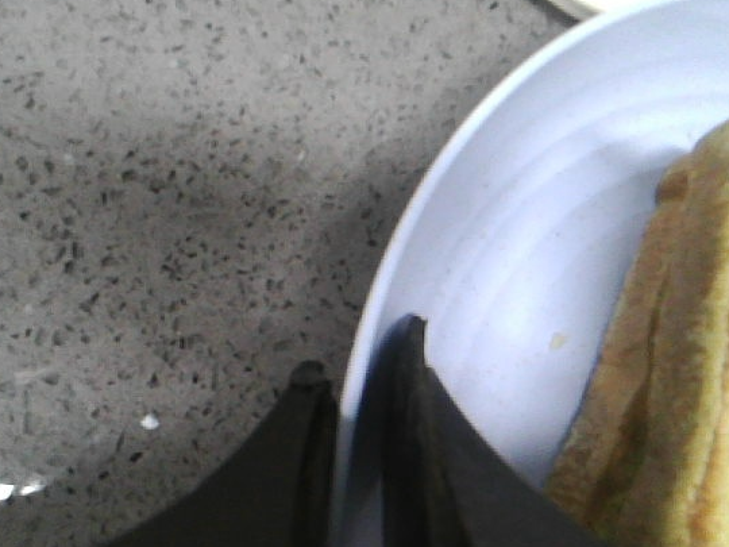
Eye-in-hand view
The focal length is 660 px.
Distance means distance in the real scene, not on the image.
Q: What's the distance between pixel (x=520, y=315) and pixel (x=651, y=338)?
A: 0.029 m
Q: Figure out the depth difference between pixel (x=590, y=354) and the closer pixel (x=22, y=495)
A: 0.032 m
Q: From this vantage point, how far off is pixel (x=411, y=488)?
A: 0.093 m
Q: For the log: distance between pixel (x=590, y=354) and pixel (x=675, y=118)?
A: 0.064 m
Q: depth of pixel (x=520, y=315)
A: 0.156 m
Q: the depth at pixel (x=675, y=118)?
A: 0.167 m
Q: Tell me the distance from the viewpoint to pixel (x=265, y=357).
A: 0.139 m
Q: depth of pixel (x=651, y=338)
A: 0.138 m
